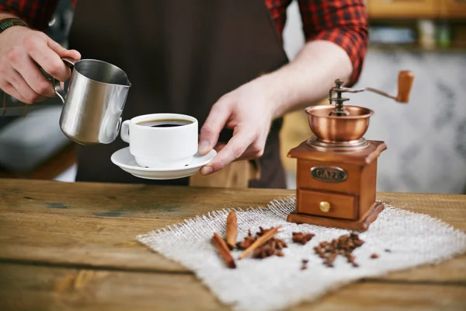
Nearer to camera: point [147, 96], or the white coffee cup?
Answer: The white coffee cup is in front.
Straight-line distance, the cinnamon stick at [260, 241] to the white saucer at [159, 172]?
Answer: It's about 0.179 metres.
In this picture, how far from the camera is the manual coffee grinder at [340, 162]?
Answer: 1.073 metres, roughly.
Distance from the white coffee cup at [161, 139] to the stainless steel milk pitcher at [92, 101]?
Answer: approx 0.106 metres
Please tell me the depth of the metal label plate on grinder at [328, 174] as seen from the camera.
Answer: I'd estimate 1.090 metres.
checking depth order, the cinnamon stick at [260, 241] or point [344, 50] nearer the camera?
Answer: The cinnamon stick at [260, 241], I think.
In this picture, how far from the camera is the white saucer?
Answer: About 1.110 metres from the camera.
